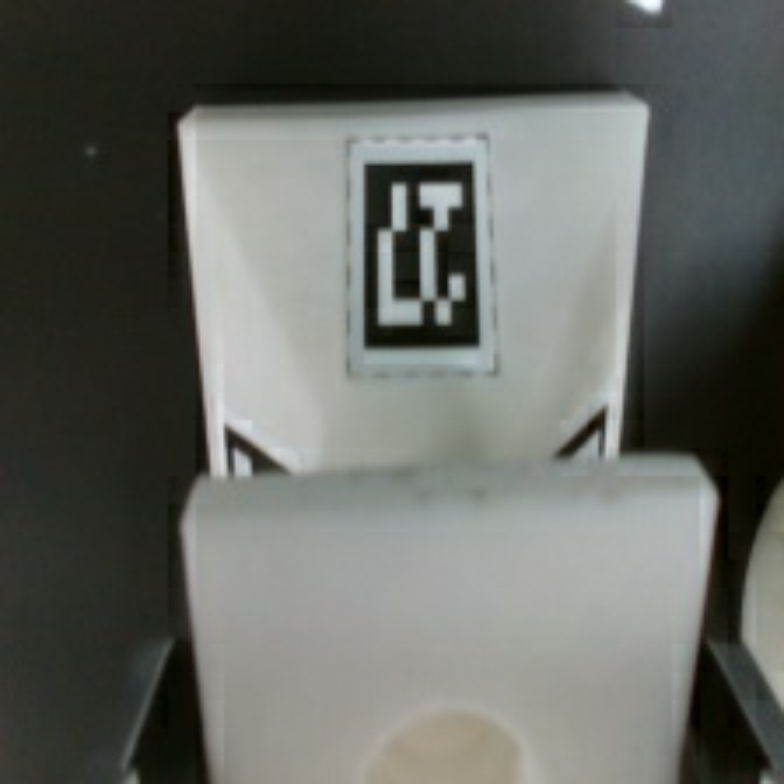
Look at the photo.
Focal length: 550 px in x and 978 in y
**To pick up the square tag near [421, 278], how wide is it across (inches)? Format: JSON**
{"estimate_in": 0.9}

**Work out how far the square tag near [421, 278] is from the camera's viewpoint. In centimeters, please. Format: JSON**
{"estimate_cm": 9.5}

